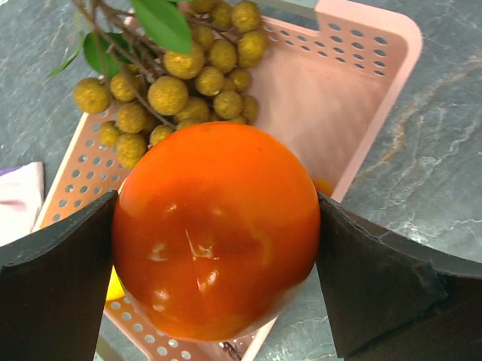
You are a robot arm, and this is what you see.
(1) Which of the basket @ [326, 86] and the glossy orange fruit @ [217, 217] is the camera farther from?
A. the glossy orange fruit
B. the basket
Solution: B. the basket
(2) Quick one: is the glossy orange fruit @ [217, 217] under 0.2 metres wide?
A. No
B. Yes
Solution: B. Yes
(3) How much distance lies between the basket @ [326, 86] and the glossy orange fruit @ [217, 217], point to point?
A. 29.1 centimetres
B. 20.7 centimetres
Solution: B. 20.7 centimetres
